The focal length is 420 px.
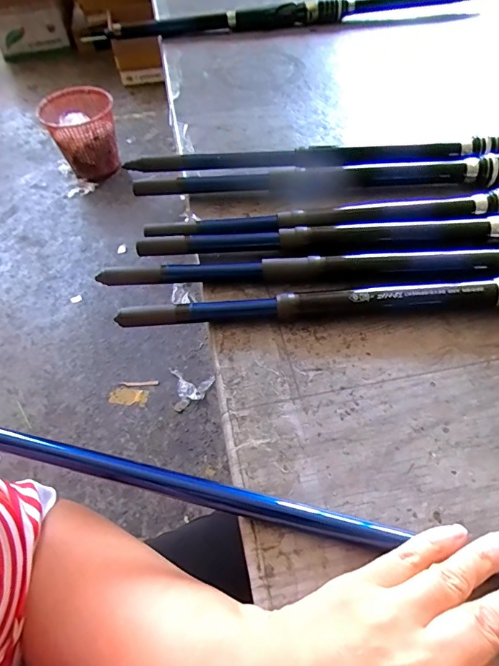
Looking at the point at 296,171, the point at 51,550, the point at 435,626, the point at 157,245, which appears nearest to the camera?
the point at 435,626

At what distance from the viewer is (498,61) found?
1.845ft

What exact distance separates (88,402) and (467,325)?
102.6 cm

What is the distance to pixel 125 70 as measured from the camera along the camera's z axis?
2156mm

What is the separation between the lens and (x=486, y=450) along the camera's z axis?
258 mm

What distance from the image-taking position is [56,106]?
1458mm

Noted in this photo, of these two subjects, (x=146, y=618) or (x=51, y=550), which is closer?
(x=146, y=618)

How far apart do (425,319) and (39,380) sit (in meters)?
1.090

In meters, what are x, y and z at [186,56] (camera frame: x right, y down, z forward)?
(-0.087, -0.381, 0.580)

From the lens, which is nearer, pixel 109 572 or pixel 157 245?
pixel 109 572

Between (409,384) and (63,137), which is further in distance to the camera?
(63,137)

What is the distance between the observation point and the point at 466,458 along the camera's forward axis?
0.255 meters

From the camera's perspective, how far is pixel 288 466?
0.840 ft

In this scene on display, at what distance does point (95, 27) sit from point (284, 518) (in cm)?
254.2

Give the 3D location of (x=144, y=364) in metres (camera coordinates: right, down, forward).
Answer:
(-0.302, 0.090, 1.205)

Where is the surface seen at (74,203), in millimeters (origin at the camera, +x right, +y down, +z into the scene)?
(-624, -460, 1496)

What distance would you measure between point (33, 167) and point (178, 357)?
103.6 cm

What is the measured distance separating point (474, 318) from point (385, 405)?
4.11 inches

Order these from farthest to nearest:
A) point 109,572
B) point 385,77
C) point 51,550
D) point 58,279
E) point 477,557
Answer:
point 58,279 > point 385,77 > point 51,550 > point 109,572 > point 477,557

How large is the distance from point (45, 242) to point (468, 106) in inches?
50.23

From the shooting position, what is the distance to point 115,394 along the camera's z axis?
1.145 metres

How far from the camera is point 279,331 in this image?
314 mm

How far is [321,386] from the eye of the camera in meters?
0.286
